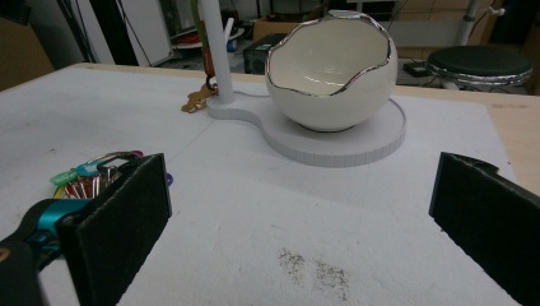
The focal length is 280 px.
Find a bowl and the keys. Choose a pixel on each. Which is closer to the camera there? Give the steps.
Bowl: at (331, 70), depth ≈ 33.2 cm
Keys: at (89, 175), depth ≈ 25.8 cm
Comparison: 25.8 < 33.2
Closer to the camera: keys
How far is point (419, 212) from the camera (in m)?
0.222
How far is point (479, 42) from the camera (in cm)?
193.7
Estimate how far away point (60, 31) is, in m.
1.648
